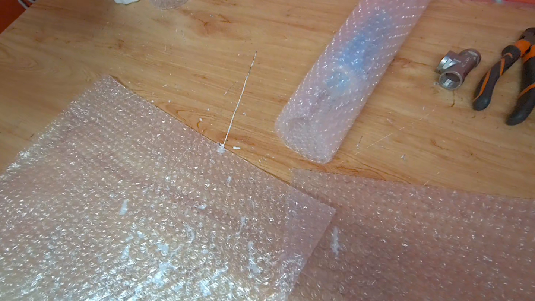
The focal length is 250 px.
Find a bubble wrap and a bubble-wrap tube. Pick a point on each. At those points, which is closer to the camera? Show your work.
Bubble wrap: pixel (123, 215), depth ≈ 30.8 cm
Bubble-wrap tube: pixel (324, 106), depth ≈ 26.6 cm
Comparison: 26.6 < 30.8
Closer: bubble-wrap tube
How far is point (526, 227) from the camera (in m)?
0.25
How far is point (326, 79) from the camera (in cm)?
27.5
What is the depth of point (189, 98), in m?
0.38
